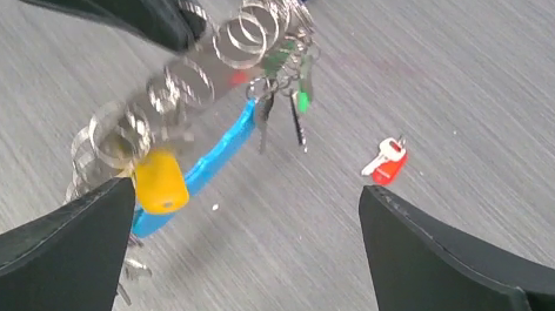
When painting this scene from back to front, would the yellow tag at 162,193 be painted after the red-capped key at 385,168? Yes.
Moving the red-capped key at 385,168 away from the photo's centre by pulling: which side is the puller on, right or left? Right.
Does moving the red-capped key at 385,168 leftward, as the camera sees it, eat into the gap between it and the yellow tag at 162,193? Yes.
